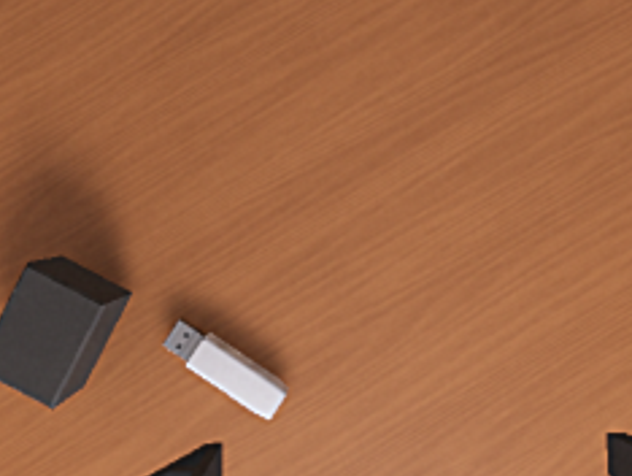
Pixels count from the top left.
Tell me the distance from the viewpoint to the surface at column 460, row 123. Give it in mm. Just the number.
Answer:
226
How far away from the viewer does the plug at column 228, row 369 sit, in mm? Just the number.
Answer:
227
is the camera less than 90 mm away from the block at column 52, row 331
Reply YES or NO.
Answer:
NO.
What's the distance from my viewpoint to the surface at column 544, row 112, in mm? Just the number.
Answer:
224
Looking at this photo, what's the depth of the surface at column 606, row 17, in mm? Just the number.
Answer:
220
